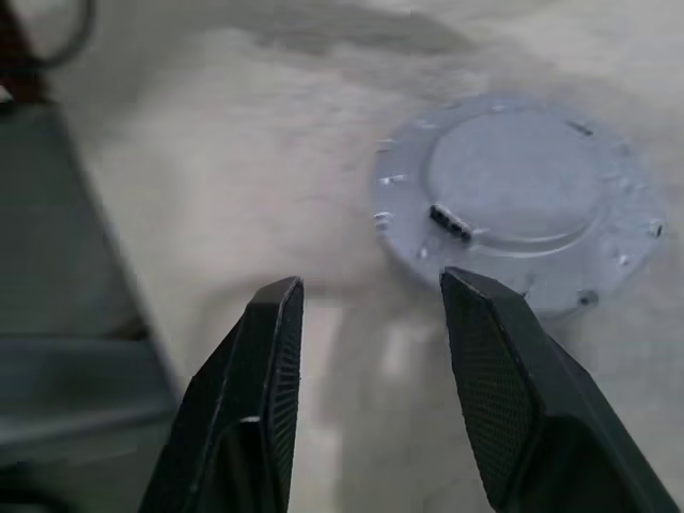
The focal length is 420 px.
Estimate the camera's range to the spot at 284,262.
15.7 cm
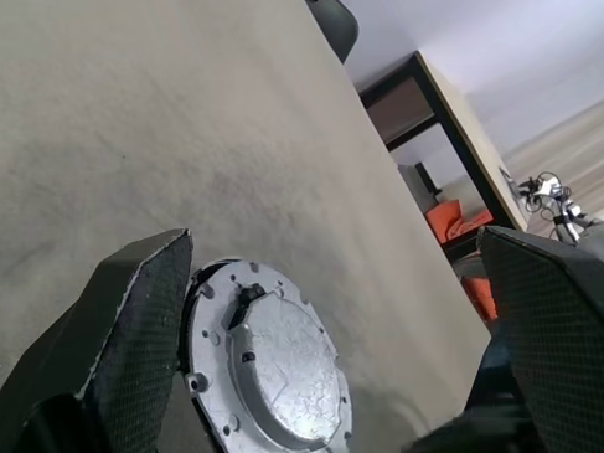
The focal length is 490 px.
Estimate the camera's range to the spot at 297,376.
16.7 cm
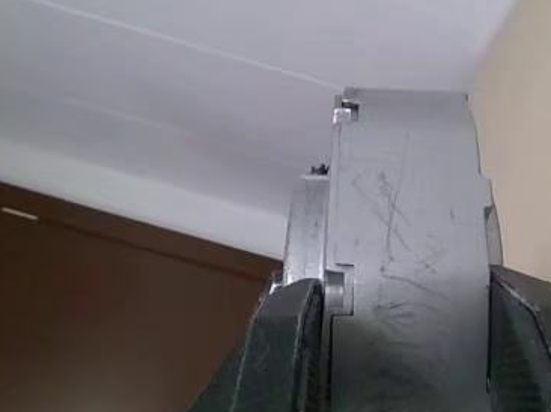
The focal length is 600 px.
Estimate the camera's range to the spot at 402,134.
11.1 cm
